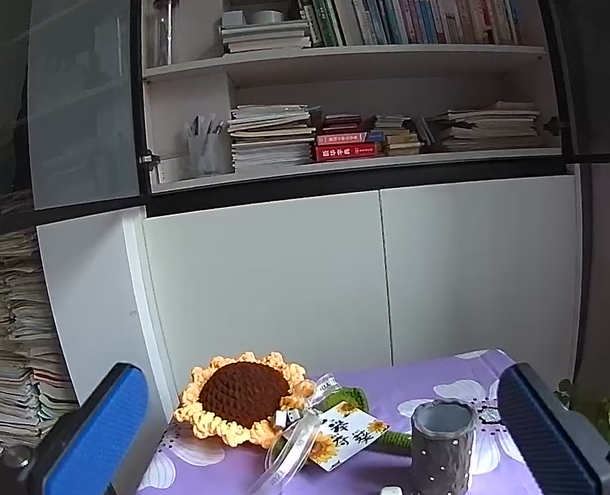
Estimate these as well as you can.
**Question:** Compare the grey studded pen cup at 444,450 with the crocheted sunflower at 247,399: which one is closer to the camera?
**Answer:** the grey studded pen cup

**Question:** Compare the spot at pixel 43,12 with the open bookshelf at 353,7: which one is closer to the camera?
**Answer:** the spot at pixel 43,12

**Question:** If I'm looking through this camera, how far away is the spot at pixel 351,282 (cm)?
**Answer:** 90.0 cm

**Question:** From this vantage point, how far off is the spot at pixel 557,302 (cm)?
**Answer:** 92.9 cm

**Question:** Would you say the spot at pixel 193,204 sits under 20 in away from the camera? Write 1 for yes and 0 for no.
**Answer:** 0

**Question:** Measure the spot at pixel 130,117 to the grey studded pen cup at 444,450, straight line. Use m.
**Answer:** 0.847 m

